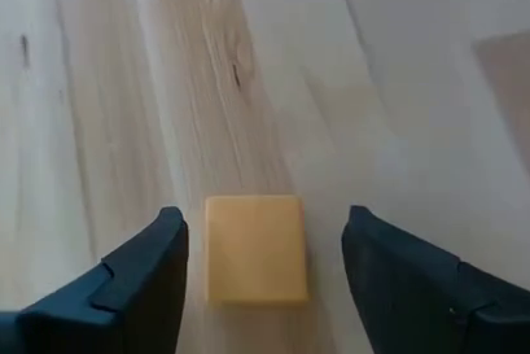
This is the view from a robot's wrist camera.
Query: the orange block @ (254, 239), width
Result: I'd estimate 29 millimetres.
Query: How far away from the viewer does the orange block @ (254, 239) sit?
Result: The depth is 123 millimetres.
